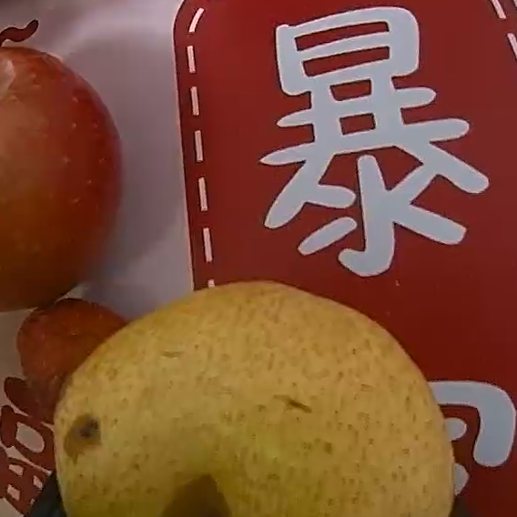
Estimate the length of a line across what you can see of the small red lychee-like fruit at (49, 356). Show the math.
Actual span ≈ 2.6 cm
Edges: (26, 387), (90, 301)
Apparent span = √((90 − 26)² + (387 − 301)²) = 107 px
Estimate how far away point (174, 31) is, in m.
0.143
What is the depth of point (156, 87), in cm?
14.4
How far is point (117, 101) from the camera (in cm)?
14.8
